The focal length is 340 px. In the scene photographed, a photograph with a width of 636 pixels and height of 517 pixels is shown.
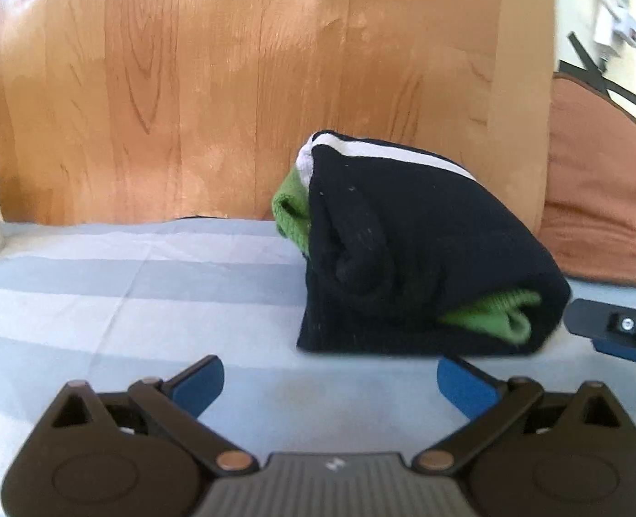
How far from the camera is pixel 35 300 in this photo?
20.7 centimetres

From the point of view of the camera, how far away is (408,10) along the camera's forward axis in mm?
302

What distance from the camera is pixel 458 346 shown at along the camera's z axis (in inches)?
7.47

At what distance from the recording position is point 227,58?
0.31 m

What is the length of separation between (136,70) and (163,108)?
5.8cm

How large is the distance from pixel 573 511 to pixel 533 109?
475mm

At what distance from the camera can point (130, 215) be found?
1.246ft

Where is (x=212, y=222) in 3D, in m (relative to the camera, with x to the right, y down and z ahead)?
(-0.112, -0.039, 0.354)

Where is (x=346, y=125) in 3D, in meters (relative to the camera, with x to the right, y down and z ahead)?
(0.031, -0.152, 0.371)

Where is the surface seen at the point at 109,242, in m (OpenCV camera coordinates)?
(-0.209, -0.019, 0.299)

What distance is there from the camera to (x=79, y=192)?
35.6 cm

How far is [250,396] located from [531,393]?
0.426ft

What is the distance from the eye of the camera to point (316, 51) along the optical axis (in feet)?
1.06

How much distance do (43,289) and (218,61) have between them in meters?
0.28

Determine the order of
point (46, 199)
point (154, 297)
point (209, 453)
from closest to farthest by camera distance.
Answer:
1. point (209, 453)
2. point (154, 297)
3. point (46, 199)

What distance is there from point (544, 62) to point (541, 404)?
1.523 ft

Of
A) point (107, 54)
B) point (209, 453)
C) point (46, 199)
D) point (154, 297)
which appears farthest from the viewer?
point (46, 199)

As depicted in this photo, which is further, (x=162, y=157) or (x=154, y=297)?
(x=162, y=157)

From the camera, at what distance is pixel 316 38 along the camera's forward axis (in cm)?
31.3

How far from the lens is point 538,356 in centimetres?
19.2

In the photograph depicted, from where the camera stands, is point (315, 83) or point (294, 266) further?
point (315, 83)

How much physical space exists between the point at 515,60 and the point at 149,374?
1.629 ft

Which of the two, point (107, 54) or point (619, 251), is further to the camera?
point (619, 251)
